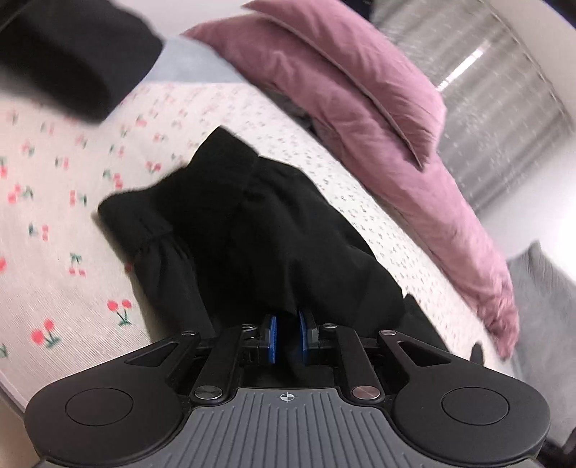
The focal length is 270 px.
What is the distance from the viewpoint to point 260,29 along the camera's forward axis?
519 millimetres

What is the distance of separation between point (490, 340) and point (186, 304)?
1.182m

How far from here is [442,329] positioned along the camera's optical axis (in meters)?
0.440

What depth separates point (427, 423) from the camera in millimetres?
45

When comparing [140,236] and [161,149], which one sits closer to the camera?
[140,236]

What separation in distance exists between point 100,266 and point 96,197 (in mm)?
51

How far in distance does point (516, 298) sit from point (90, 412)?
6.422 feet

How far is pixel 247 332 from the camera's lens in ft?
0.324

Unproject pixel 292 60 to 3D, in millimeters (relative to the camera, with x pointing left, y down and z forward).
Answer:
(-7, -454, 536)

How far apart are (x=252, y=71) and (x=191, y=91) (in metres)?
0.316

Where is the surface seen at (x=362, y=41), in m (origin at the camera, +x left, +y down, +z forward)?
(-0.181, -0.514, 0.507)

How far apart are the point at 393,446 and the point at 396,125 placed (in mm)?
700

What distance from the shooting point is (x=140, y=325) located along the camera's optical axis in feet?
0.379

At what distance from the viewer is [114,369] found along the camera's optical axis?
6.1cm

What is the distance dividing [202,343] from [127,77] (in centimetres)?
25.5

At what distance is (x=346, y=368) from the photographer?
0.070 metres

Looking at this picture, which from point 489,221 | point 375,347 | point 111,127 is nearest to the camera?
point 375,347

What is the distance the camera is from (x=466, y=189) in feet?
7.055

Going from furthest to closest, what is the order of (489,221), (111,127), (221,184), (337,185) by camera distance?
(489,221) > (337,185) > (111,127) > (221,184)

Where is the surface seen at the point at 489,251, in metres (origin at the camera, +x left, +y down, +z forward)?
(-0.731, 0.009, 0.795)

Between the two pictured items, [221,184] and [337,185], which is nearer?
[221,184]

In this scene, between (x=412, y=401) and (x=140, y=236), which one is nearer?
(x=412, y=401)

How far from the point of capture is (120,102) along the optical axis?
18.4 cm
